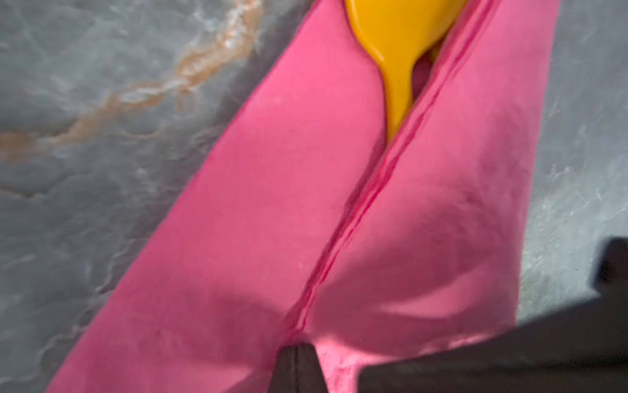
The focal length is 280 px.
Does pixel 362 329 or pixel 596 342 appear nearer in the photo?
pixel 596 342

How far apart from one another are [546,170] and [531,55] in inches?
2.48

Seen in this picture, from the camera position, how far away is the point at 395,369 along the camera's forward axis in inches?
3.02

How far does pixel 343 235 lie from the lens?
0.287 feet

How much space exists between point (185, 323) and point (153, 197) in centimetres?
3.3

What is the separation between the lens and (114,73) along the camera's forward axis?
0.056 metres

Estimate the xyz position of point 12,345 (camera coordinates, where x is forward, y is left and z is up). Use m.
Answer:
(0.057, 0.069, -0.032)

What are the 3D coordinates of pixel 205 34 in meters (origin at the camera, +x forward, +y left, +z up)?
(0.062, 0.025, 0.034)

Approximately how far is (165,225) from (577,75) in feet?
0.589

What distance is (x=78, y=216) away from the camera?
0.190 feet

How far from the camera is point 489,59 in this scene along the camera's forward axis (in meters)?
0.097

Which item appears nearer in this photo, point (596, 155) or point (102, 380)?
point (102, 380)

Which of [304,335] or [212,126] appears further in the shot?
[304,335]

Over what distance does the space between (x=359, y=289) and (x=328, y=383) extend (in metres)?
0.036

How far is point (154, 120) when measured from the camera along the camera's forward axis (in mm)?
61

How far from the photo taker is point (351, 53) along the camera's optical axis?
0.077m

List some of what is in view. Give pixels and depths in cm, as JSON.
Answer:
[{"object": "slim orange plastic spoon", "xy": [399, 26], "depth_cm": 7.7}, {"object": "thin pink-red paper napkin", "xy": [276, 218], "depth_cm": 7.8}]

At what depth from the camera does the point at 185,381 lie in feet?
0.242
